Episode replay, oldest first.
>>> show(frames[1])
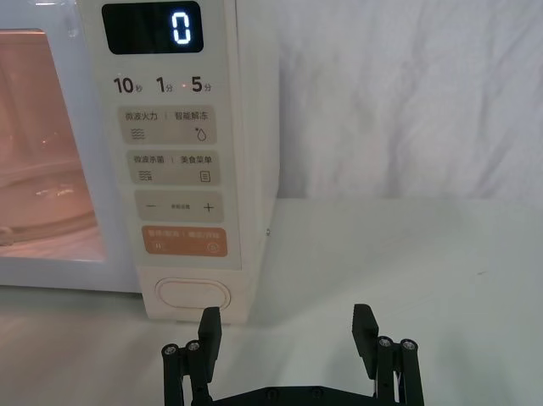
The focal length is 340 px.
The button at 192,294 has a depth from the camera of 24.5 centimeters.
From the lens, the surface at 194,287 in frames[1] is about 24.1 centimeters away.
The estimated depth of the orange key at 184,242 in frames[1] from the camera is 22.5 centimeters.
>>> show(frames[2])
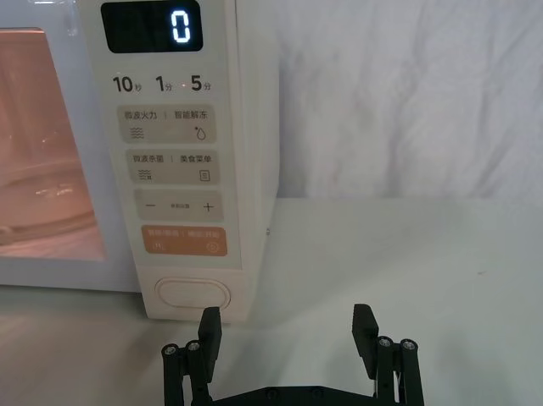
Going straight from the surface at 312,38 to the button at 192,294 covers 40.3 centimeters.
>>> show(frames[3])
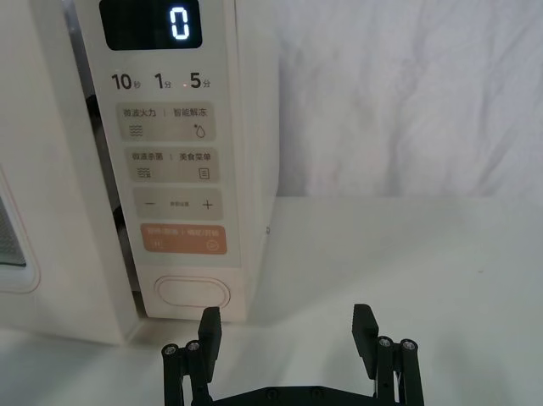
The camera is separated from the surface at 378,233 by 39.8 centimeters.
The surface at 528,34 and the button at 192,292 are 54.5 centimeters apart.
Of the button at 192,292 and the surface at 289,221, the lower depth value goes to the button at 192,292.
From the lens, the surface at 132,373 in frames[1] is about 23.3 centimeters away.
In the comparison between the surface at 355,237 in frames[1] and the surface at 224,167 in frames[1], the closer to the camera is the surface at 224,167 in frames[1].
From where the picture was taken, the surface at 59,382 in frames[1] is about 22.7 centimeters away.
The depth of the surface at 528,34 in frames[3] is 45.1 centimeters.
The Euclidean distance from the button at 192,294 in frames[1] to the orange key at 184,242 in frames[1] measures 4.5 centimeters.
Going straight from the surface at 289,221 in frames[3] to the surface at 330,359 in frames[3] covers 20.8 centimeters.
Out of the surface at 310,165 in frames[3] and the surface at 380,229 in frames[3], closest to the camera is the surface at 380,229 in frames[3].
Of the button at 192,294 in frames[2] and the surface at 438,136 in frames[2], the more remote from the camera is the surface at 438,136 in frames[2].
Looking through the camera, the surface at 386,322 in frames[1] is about 27.4 centimeters away.
